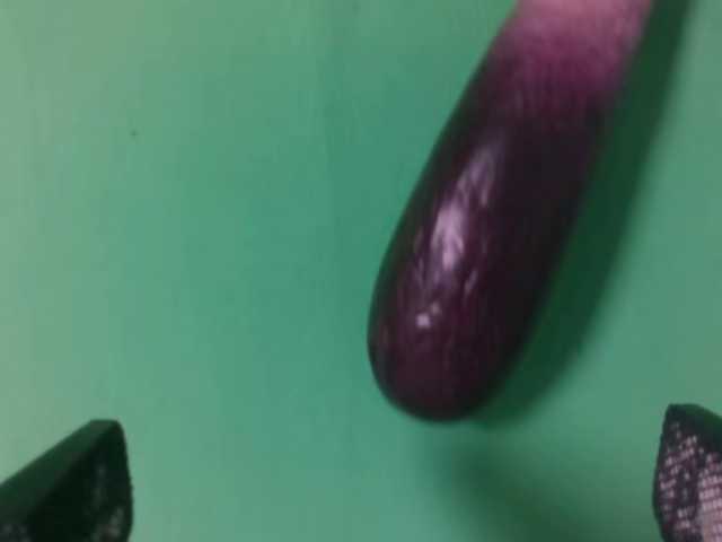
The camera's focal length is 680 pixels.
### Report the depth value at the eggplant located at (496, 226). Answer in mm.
Close to 161 mm.

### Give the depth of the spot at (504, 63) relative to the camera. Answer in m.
Somewhere near 0.165 m.

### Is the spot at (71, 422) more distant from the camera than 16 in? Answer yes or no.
No.

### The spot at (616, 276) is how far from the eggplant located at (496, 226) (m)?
Approximately 0.050 m.

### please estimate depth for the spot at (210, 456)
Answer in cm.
21.5 cm from the camera.

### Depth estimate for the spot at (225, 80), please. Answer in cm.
Somewhere near 21.0 cm.

